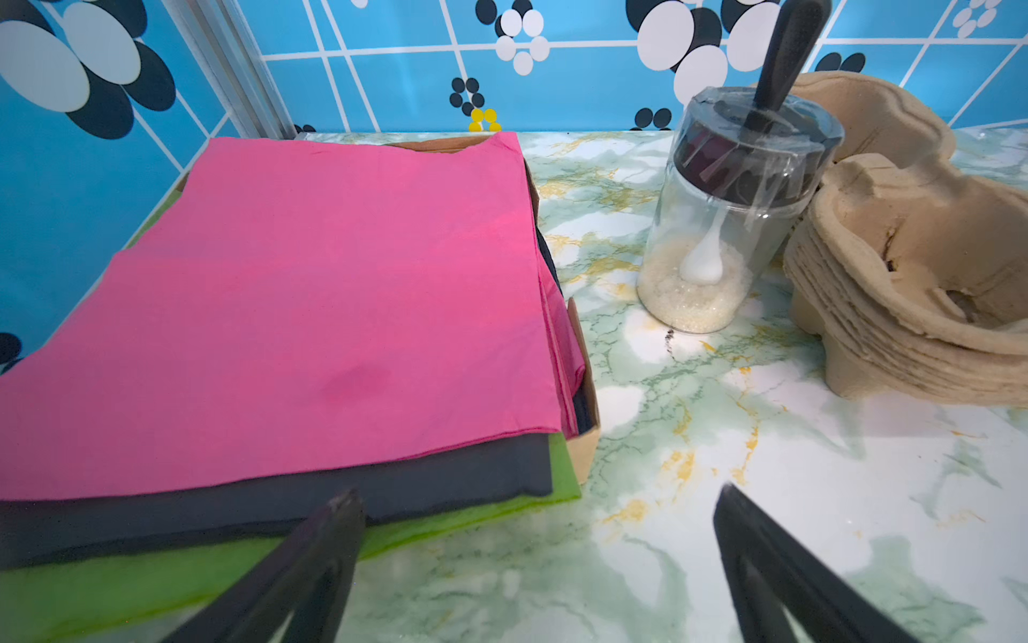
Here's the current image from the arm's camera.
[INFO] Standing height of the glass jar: 11.2 centimeters
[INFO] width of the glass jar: 6.2 centimeters
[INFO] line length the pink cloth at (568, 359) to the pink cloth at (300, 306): 12.3 centimeters
